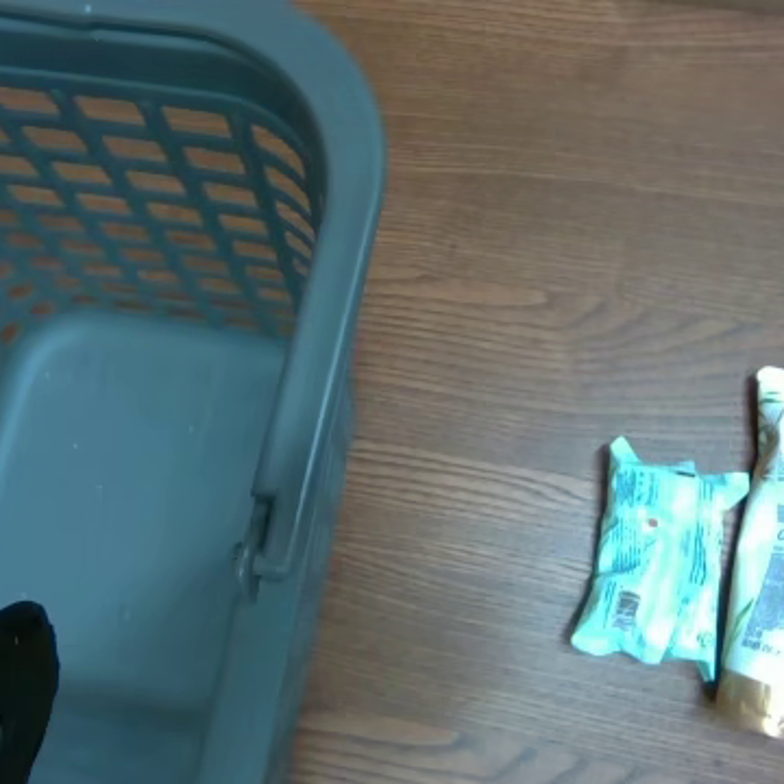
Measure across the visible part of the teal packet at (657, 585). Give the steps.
Actual size ≈ 11.4 cm
Edge pixels: (642, 660), (682, 464)
Apparent size = √((682 - 642)² + (660 - 464)²) = 200 px
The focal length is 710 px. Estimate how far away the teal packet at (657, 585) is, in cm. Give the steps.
Distance from the camera = focal length · actual size / apparent size = 710 · 11.4 / 200 = 40.5 cm
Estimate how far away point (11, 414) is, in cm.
44.8
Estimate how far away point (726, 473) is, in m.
0.42
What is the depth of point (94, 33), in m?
0.23
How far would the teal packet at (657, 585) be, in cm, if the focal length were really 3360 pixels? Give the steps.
Distance from the camera = focal length · actual size / apparent size = 3360 · 11.4 / 200 = 191.5 cm
